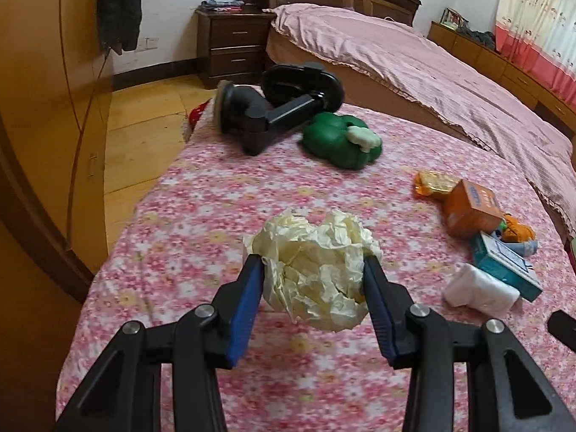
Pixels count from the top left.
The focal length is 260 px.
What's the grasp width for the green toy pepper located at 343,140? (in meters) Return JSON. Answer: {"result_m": 0.087}
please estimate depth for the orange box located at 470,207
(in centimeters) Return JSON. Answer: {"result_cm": 21.3}
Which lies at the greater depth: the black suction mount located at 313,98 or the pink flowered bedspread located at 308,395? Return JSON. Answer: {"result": "black suction mount"}
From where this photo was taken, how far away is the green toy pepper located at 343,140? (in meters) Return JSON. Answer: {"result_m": 0.268}
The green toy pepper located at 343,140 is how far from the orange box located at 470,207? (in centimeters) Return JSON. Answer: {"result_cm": 14.6}
